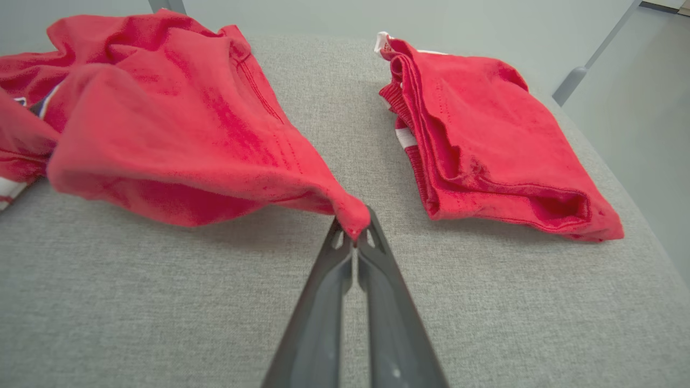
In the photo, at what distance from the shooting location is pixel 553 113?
0.29 meters

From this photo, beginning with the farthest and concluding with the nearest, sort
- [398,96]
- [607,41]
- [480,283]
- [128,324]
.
[607,41]
[398,96]
[480,283]
[128,324]

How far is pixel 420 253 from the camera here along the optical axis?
0.16 meters

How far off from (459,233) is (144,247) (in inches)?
7.46

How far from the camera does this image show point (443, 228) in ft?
0.57

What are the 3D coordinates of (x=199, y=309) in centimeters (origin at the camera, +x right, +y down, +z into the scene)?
(-7.3, 5.9, 13.4)

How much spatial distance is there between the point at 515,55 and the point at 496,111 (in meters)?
0.58

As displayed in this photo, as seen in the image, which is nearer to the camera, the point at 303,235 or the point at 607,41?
the point at 303,235

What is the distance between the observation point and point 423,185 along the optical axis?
0.18m

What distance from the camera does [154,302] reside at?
0.13 meters

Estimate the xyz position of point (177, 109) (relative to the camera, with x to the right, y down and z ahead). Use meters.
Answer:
(-0.107, -0.054, 0.170)

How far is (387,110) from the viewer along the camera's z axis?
238 millimetres

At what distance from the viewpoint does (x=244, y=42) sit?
26.5cm

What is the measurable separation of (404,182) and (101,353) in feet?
0.63

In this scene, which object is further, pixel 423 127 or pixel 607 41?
pixel 607 41

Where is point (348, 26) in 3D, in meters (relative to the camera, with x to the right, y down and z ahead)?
(0.011, -0.370, 0.583)

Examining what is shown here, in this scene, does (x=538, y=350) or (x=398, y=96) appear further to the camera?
(x=398, y=96)

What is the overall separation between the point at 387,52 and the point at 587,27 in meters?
0.69

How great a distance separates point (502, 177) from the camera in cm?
14.9

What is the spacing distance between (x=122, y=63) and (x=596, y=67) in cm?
94.5

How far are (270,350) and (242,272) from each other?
0.04 metres

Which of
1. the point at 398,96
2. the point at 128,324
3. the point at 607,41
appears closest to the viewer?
the point at 128,324

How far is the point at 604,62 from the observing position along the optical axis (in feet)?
2.06
